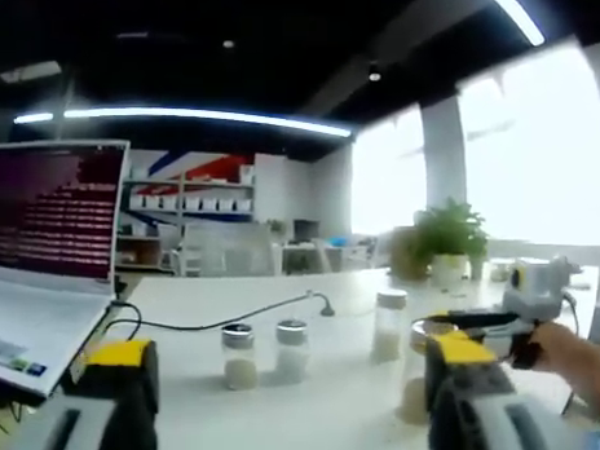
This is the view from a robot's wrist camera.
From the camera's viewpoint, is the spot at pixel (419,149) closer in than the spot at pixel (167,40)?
no

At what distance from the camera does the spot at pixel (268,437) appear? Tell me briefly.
Maybe 0.23 meters.

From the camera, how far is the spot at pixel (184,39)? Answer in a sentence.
It's roughly 2.07 meters from the lens.

